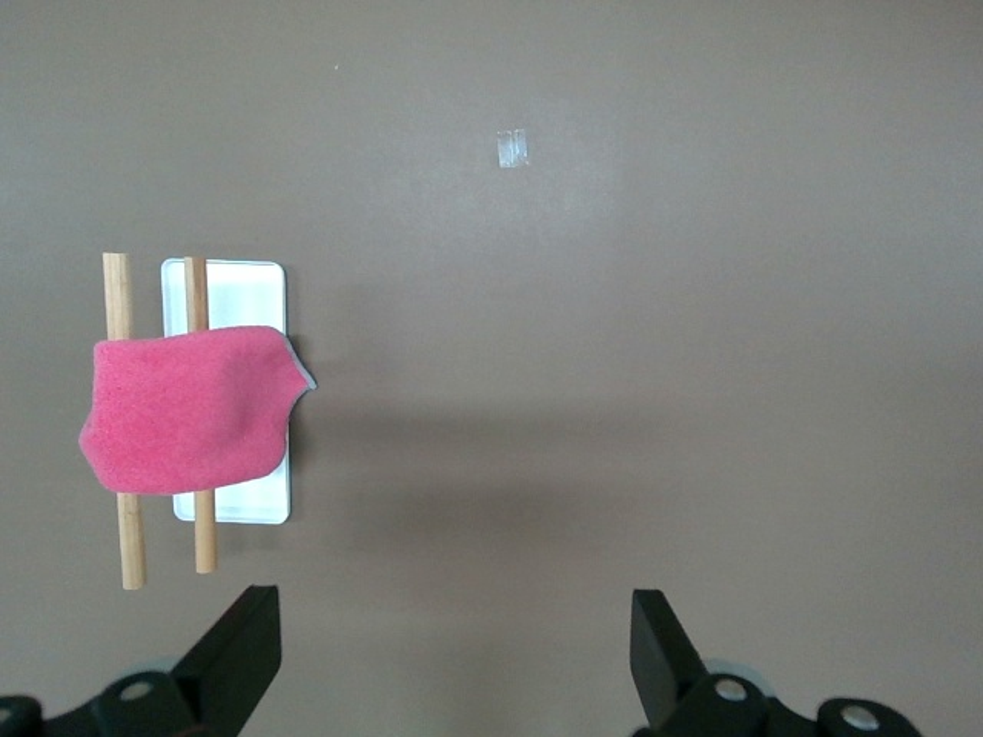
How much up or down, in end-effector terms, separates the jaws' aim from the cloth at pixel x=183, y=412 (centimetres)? up: 1.4
